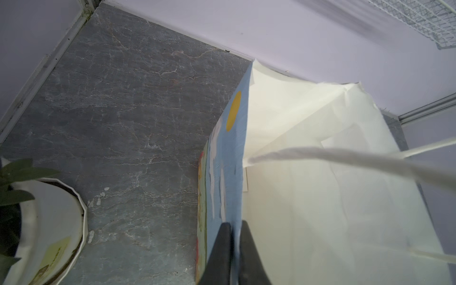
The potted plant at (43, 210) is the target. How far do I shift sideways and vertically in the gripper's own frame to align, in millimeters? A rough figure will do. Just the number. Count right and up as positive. [-187, -43]
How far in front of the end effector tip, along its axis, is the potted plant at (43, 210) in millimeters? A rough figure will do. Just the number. 56
